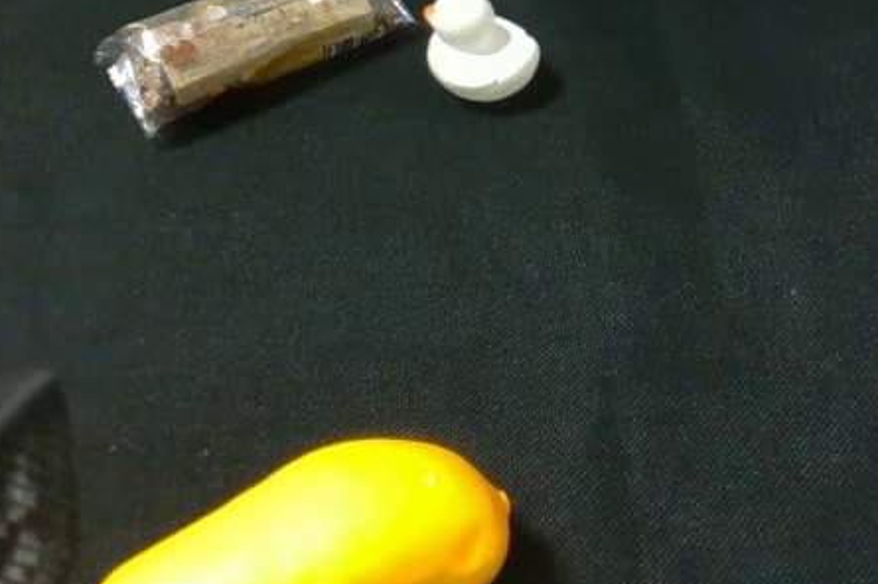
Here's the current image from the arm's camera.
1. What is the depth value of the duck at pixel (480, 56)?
Somewhere near 51.8 cm.
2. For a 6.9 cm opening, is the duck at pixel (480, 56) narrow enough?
yes
